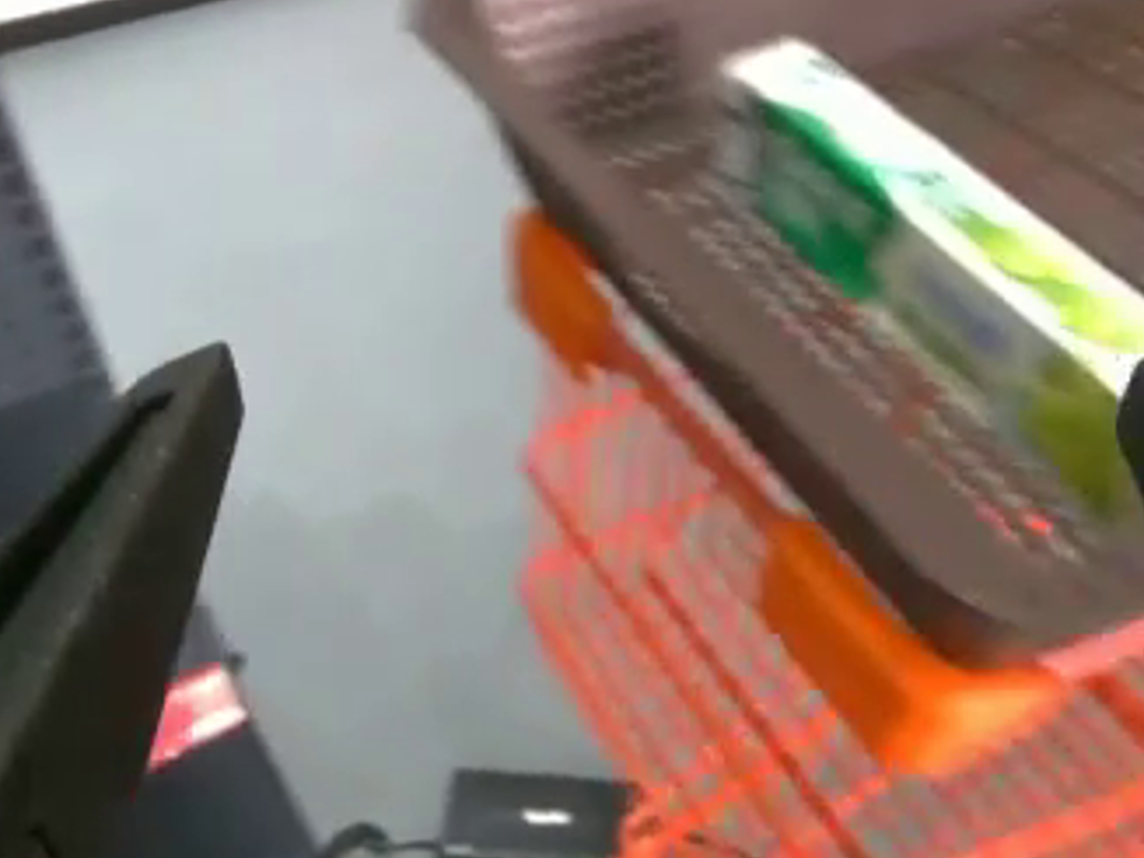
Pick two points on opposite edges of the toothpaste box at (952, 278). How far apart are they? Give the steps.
Actual span ≈ 5.4 cm
Endpoints: (910, 334), (1014, 197)
Apparent span = √((1014 − 910)² + (334 − 197)²) = 172 px
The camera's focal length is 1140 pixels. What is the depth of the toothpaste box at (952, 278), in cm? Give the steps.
Depth = focal length × actual span / apparent span = 1140 × 5.4 / 172 = 35.8 cm
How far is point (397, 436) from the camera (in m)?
1.285
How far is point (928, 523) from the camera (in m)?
0.258
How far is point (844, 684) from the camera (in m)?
0.337
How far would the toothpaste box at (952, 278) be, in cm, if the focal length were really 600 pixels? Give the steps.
Depth = focal length × actual span / apparent span = 600 × 5.4 / 172 = 18.8 cm
